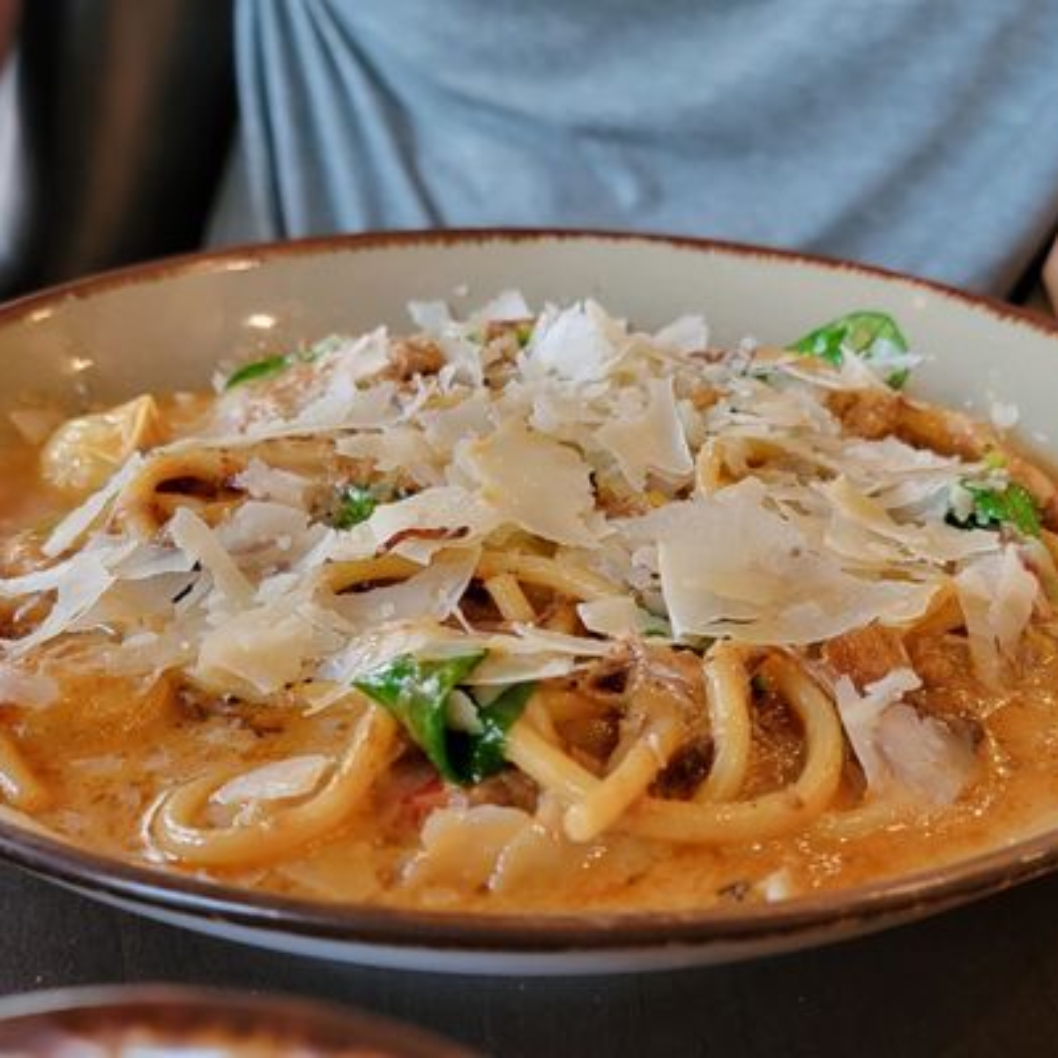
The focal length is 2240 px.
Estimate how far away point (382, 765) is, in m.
0.334
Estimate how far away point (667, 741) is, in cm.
33.8
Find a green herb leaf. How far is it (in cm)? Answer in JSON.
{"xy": [432, 712], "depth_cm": 33.4}
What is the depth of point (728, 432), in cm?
40.4
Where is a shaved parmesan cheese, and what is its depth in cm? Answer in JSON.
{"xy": [760, 575], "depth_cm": 35.5}
